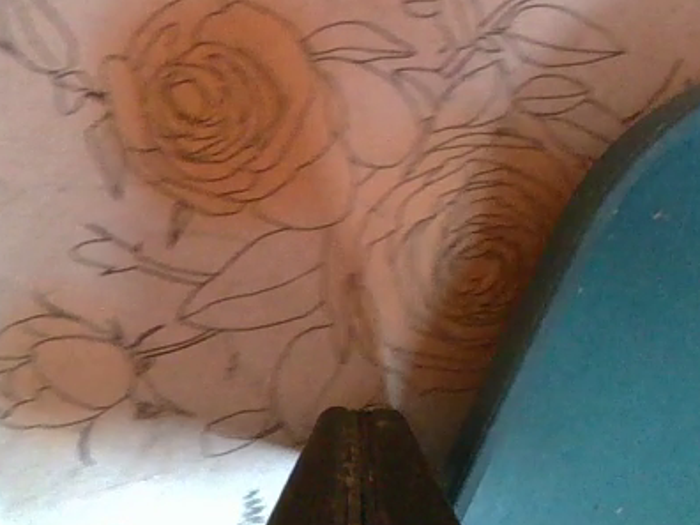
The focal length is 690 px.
Seen from the camera, point column 267, row 190 lies at a depth of 88 millimetres.
Seen from the camera, point column 60, row 34 lies at a depth of 77 millimetres.
Seen from the camera, point column 543, row 243 lies at a depth of 99 millimetres.
Seen from the camera, point column 564, row 276 lies at a depth of 95 millimetres.
Seen from the camera, point column 303, row 483 lies at a depth of 73 millimetres.
Seen from the camera, point column 228, row 389 lies at a depth of 95 millimetres.
The straight-line distance between point column 543, row 243 and point column 228, row 389 is 49 millimetres.
Point column 670, row 225 lies at roughly 100 millimetres from the camera.
